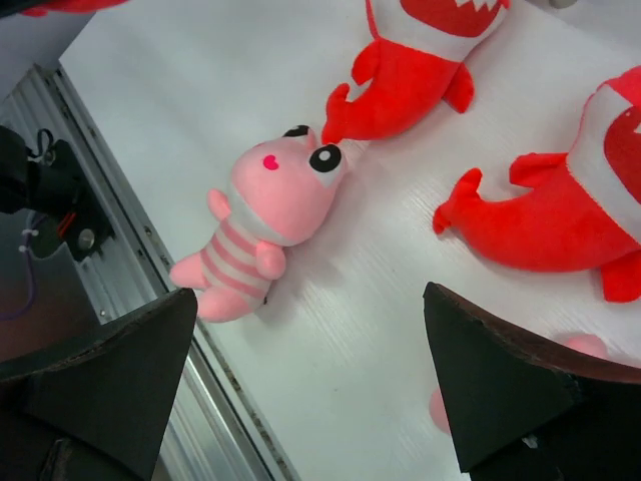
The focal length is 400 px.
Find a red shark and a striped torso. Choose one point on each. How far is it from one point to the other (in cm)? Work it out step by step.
Red shark: at (577, 220), depth ~ 26.0 cm
Striped torso: at (227, 256), depth ~ 36.2 cm
Gap across the image ~ 25.7 cm
Depth gap = 36.2 - 26.0 = 10.2 cm
Total distance = sqrt(gap across the image**2 + depth gap**2) = sqrt(25.7**2 + 10.2**2) = 27.7 cm
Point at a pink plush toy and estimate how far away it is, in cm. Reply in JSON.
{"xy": [285, 179], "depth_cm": 33.2}
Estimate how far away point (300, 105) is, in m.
0.44
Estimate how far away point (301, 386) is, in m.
0.38
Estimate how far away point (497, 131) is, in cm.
35.2
